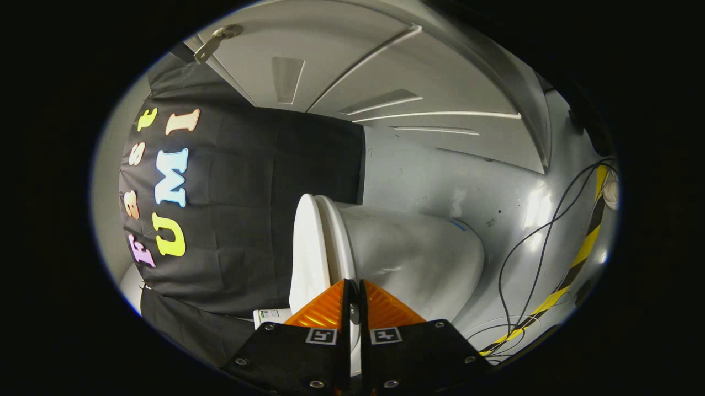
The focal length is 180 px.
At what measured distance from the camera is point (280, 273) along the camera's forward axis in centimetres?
95.4

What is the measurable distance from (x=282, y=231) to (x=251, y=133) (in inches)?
26.25

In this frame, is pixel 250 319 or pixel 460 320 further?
pixel 250 319

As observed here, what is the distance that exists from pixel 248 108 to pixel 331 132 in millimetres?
557

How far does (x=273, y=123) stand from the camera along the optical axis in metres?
0.89

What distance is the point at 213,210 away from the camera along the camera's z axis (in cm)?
80.3

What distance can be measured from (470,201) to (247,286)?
127.5 centimetres

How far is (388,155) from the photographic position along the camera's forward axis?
2.736ft

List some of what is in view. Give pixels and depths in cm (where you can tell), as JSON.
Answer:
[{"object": "white panelled door", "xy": [353, 71]}, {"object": "seat", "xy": [337, 242]}, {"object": "metal handle", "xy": [217, 41]}, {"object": "lid", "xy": [306, 247]}, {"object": "glossy grey floor", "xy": [441, 181], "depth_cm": 56.1}, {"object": "yellow-black tape strip", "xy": [579, 258]}]

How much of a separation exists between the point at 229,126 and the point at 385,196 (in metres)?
0.99

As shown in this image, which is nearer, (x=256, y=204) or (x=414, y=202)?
(x=414, y=202)

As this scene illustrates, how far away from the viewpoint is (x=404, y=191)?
28.27 inches

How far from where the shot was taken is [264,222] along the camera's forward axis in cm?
91.3

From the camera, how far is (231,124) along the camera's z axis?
79.1cm

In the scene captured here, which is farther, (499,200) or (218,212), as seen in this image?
(218,212)

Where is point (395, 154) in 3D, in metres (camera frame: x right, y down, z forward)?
(0.194, -0.228, 0.787)

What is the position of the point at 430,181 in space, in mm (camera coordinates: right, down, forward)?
(278, -69, 599)

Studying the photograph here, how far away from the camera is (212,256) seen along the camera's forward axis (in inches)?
31.67
